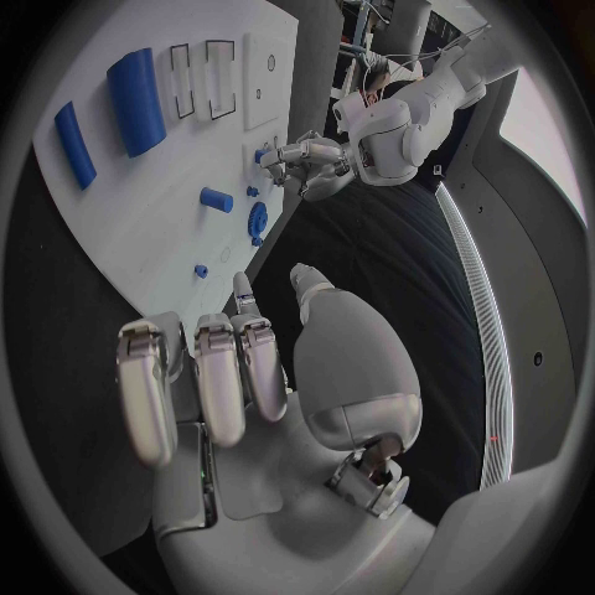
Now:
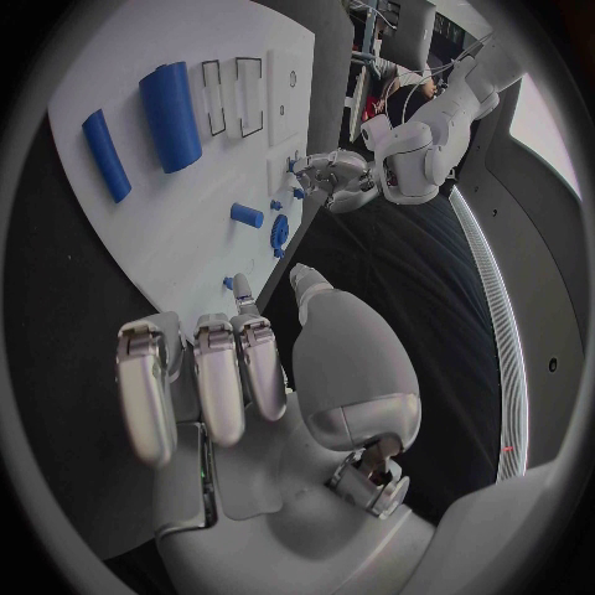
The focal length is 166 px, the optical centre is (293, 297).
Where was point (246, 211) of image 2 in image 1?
[215, 195]
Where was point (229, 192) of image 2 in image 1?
[200, 177]
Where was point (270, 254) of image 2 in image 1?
[248, 243]
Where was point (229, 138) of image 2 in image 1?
[199, 121]
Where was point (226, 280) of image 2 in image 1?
[197, 268]
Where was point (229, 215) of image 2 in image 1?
[199, 199]
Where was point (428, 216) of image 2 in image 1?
[414, 211]
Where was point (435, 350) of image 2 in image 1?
[419, 342]
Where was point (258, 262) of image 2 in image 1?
[234, 250]
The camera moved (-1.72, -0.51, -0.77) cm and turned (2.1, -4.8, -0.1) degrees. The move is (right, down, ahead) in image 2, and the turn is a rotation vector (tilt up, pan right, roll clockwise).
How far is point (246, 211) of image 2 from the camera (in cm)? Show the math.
Same point in image 1: (215, 195)
Lens distortion: too large to triangulate
Depth by eye ≈ 16.9 cm
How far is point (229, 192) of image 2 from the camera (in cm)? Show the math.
Same point in image 1: (200, 177)
Lens distortion: too large to triangulate
Depth by eye ≈ 16.7 cm
